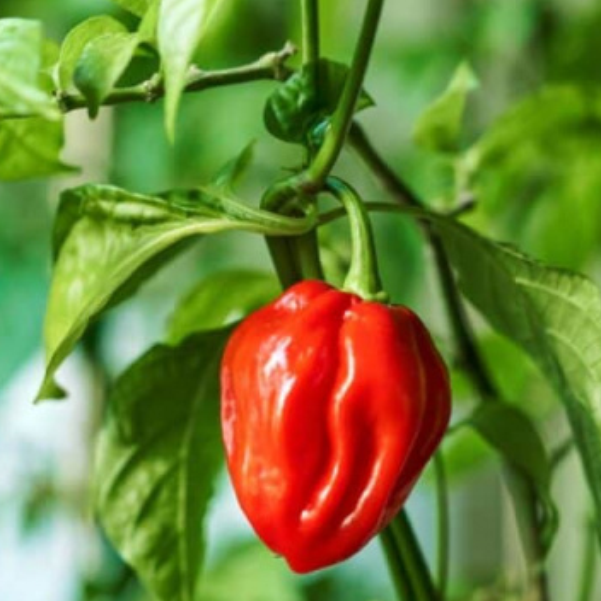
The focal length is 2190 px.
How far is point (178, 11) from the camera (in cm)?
35.5
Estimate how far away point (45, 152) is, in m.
0.443
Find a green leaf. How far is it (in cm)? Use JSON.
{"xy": [559, 355], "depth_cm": 38.4}
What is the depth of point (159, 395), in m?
0.428
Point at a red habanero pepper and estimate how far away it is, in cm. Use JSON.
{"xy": [328, 420], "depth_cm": 38.9}
